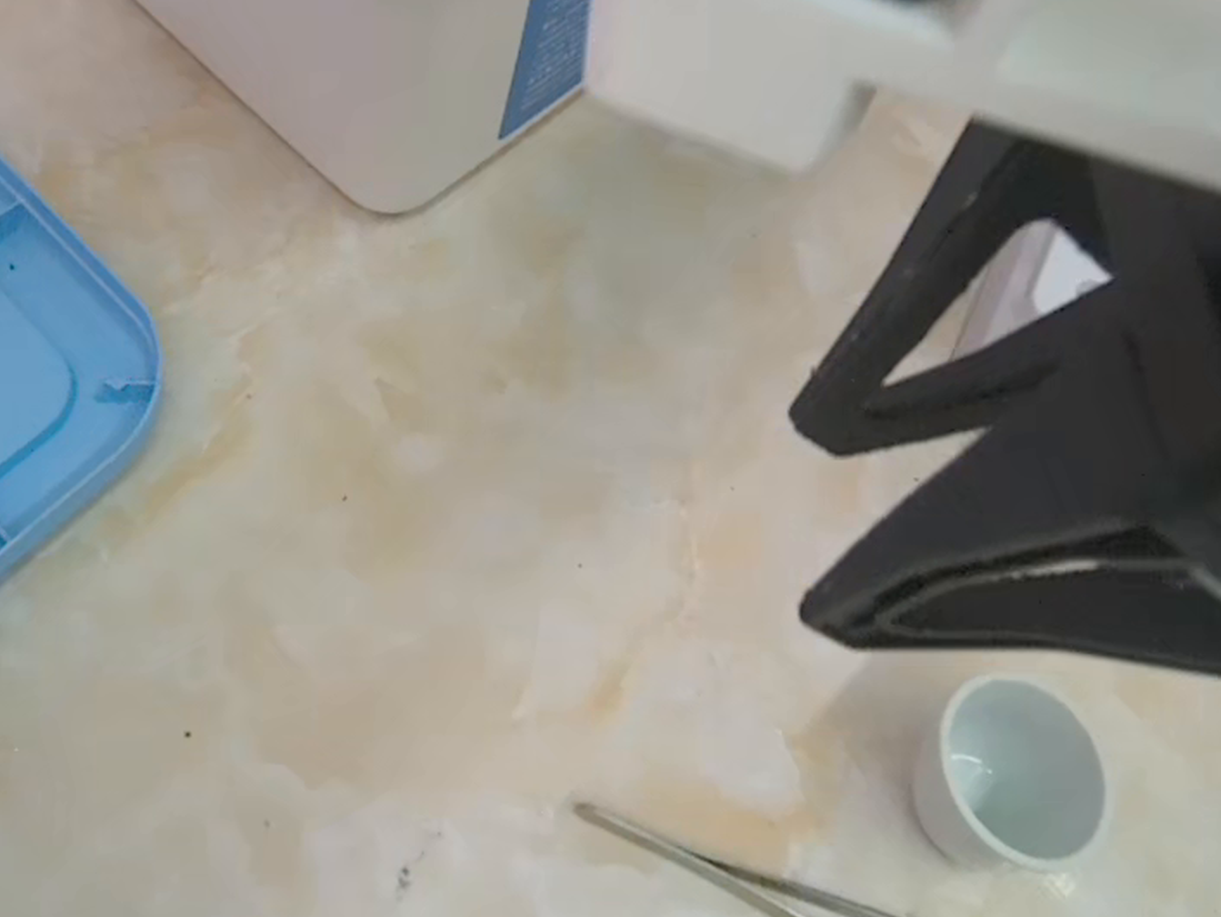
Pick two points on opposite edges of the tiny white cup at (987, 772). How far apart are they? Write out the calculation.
Real size ~ 5.0 cm
Opposite edges: (914, 772), (1102, 772)
Size in pixels = 1102 - 914 = 188 px
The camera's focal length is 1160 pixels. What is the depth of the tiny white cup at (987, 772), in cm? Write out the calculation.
Depth = focal length * real size / size in pixels = 1160 * 5.0 / 188 = 30.9 cm
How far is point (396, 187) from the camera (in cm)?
37.3
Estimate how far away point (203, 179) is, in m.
0.388
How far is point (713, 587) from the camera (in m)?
0.340
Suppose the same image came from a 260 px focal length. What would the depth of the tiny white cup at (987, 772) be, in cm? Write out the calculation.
Depth = focal length * real size / size in pixels = 260 * 5.0 / 188 = 6.9 cm
